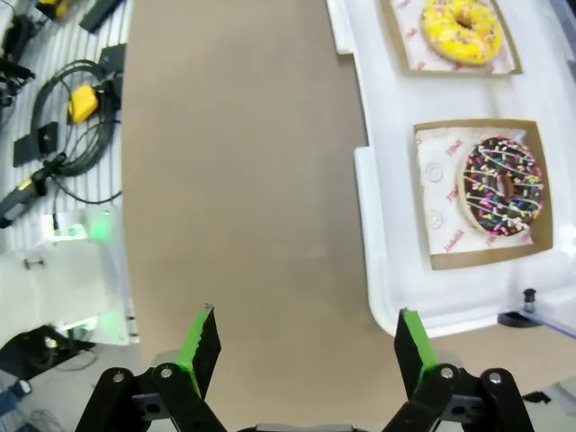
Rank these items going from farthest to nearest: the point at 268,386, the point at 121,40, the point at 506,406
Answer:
1. the point at 121,40
2. the point at 268,386
3. the point at 506,406

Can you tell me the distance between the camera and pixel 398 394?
0.307 m

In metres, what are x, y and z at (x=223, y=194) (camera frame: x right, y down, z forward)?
(-0.066, -0.029, 0.327)

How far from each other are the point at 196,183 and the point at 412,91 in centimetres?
24.1

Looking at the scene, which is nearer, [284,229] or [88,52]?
[284,229]

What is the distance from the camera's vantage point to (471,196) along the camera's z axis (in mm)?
258

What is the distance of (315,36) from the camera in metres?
0.315

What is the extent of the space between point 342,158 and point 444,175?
0.102 meters

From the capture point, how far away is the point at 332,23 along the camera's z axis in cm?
28.5

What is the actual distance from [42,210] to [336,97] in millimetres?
572

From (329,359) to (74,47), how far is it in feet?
2.452

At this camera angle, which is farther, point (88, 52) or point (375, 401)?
point (88, 52)

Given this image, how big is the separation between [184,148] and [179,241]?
3.94 inches

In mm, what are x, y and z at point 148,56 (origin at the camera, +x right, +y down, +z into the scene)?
(-173, -206, 340)

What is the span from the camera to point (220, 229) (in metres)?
0.328

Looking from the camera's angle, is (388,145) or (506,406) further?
(388,145)

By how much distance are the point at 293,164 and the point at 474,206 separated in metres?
0.176

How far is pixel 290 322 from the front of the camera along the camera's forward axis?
0.319 m

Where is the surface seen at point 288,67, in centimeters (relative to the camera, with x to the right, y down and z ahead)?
(0.0, -16.4, 31.9)

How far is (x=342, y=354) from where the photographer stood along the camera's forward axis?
313 mm

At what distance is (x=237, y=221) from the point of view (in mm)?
326

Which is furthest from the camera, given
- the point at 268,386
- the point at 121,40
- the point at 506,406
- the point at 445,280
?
the point at 121,40

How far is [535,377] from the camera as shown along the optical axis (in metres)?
0.282
